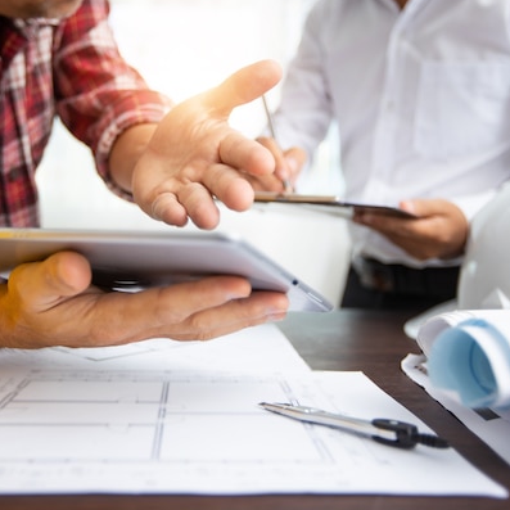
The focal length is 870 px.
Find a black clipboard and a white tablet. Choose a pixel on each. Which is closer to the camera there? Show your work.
Black clipboard: pixel (330, 204), depth: about 77.2 cm
White tablet: pixel (112, 257), depth: about 52.7 cm
Comparison: 52.7 < 77.2
Closer: white tablet
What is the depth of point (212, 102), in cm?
73.8
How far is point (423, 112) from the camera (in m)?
1.158
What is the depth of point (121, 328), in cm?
57.0
